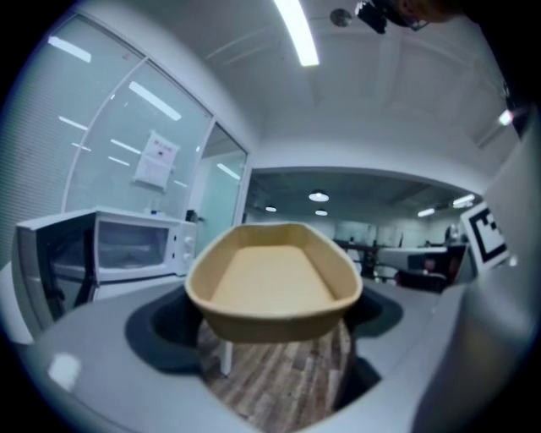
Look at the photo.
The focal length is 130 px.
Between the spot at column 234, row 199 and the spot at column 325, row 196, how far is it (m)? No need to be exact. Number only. 2.4
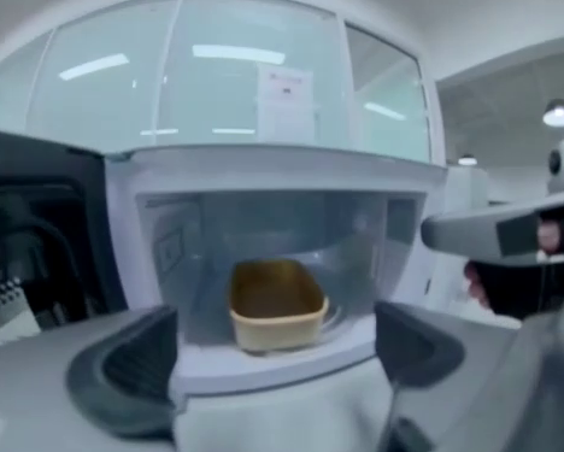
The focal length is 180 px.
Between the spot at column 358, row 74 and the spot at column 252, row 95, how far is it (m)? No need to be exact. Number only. 1.1
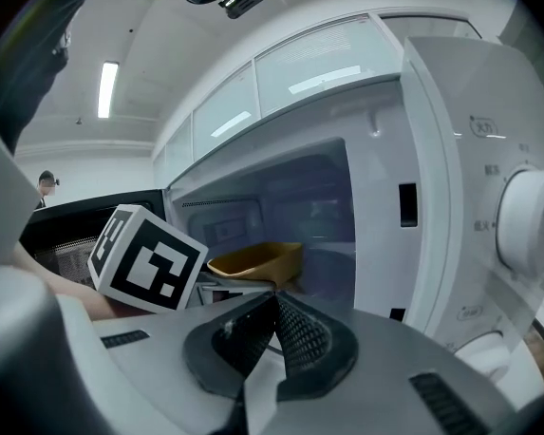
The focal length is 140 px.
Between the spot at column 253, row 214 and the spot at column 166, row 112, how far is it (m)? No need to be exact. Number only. 3.2
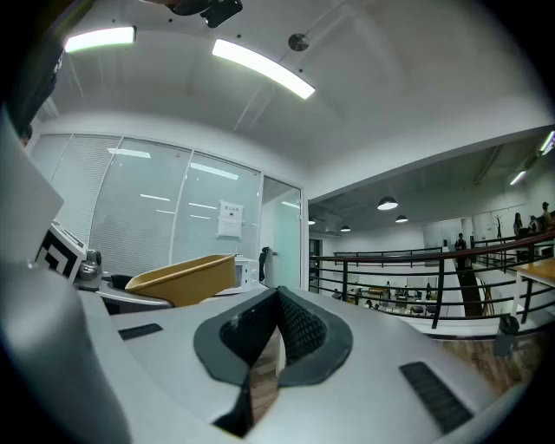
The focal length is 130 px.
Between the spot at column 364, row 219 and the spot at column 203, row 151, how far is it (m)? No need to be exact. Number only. 6.1
